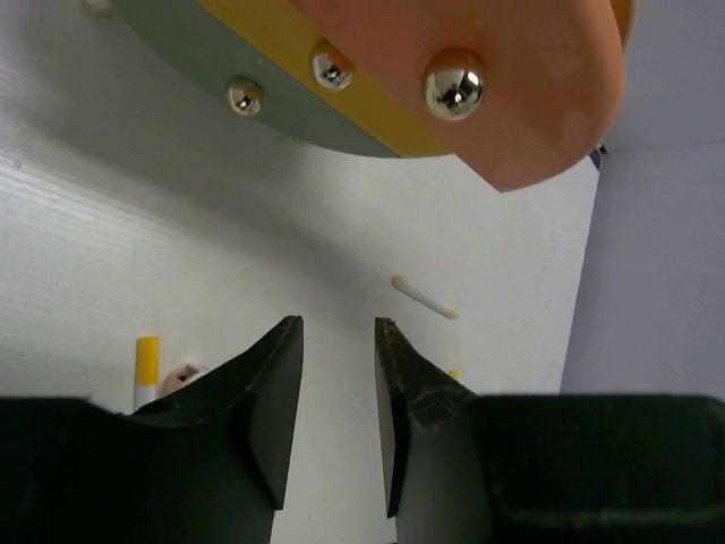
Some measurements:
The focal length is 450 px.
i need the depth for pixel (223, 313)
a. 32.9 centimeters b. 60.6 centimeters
a.
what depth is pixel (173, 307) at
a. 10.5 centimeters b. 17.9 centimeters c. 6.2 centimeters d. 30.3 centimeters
d.
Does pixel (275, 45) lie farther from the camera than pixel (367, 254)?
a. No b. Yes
a.
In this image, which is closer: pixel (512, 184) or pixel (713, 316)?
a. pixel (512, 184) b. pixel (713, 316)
a.
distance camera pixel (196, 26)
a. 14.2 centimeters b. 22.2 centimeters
b.
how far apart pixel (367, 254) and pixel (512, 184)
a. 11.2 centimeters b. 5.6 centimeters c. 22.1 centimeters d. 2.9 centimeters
c.
